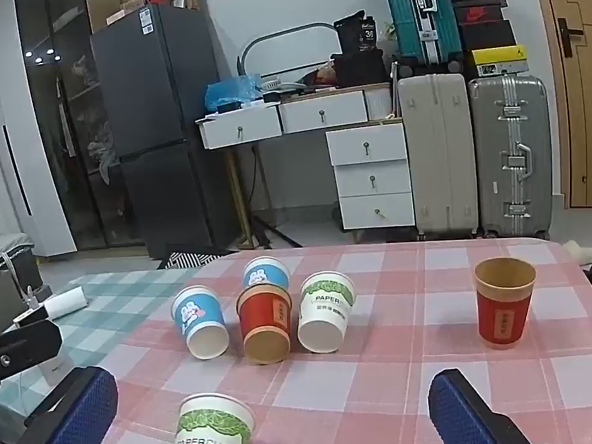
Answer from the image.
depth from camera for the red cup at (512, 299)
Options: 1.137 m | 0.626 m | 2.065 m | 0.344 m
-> 0.344 m
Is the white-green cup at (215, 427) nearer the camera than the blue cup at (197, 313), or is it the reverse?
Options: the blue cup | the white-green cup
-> the white-green cup
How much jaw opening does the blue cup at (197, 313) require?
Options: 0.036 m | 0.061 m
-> 0.061 m
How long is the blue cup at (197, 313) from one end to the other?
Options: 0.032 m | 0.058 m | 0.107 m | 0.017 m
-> 0.107 m
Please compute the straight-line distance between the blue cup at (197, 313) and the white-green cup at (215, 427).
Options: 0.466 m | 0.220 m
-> 0.220 m
